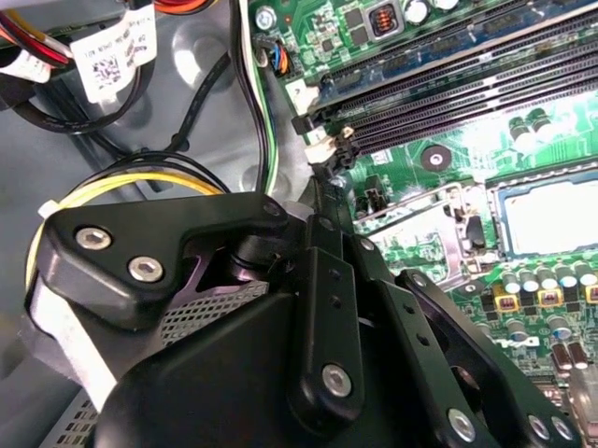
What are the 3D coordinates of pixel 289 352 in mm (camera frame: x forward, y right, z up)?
(71, -2, -25)

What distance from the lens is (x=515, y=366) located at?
96 millimetres

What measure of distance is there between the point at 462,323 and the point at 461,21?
0.093m

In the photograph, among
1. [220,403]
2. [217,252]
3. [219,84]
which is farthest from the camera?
[219,84]

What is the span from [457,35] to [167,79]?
0.404 ft

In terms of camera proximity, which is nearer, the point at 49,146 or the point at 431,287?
the point at 431,287

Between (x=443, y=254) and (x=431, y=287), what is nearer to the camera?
(x=431, y=287)

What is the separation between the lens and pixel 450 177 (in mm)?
154

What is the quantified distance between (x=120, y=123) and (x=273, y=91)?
0.088m

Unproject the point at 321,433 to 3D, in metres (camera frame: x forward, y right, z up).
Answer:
(0.060, 0.004, -0.035)

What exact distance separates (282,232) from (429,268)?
10.1 centimetres

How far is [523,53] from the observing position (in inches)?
4.74

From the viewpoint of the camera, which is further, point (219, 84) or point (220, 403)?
point (219, 84)

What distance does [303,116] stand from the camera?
5.23 inches

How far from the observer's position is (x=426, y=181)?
0.518 ft

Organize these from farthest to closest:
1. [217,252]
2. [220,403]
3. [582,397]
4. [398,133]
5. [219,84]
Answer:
[582,397], [219,84], [398,133], [217,252], [220,403]

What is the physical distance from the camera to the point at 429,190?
0.525 ft

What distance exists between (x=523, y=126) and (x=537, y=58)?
2.5 cm

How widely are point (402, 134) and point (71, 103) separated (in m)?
0.162

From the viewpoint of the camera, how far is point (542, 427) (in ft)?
0.258

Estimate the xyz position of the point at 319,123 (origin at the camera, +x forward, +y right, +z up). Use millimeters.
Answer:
(135, 8, 36)

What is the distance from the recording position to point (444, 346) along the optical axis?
10.8 cm

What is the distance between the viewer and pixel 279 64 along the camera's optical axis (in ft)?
0.429
